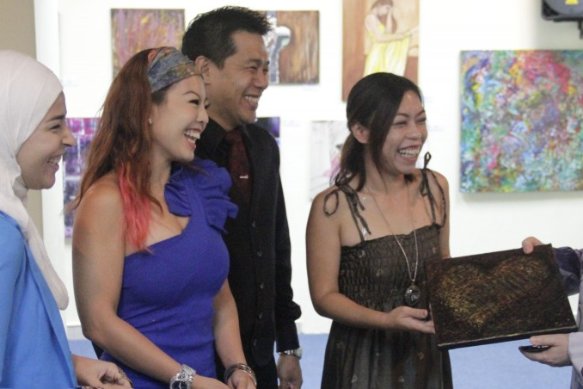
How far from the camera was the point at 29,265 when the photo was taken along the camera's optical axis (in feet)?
5.30

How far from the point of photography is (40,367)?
1623 millimetres

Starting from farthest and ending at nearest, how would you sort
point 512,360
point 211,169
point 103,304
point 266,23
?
point 512,360
point 266,23
point 211,169
point 103,304

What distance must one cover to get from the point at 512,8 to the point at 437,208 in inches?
189

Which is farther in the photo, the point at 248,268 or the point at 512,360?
the point at 512,360

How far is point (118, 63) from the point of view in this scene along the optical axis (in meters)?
6.79

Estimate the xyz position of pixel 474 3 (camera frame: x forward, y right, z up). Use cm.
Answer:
(693, 151, 158)

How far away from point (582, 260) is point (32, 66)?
1.62 metres

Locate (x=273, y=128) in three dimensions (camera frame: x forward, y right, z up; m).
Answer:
(6.92, -0.15, 0.54)

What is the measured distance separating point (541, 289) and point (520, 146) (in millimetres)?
4890

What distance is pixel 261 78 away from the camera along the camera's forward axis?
259 cm

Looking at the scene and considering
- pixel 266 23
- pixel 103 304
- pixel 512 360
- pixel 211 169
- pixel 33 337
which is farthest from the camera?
pixel 512 360

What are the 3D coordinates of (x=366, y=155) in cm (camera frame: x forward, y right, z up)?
(261, 23, 12)

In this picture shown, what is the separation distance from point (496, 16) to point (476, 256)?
5.04 meters

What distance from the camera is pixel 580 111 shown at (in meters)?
6.98

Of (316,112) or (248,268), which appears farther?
(316,112)

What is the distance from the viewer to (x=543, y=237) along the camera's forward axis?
23.3ft

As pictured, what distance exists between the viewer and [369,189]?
2.59 m

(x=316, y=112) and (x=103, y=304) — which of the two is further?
(x=316, y=112)

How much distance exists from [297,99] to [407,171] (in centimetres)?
449

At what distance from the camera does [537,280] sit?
91.0 inches

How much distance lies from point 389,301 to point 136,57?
3.37 ft

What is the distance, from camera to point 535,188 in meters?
7.02
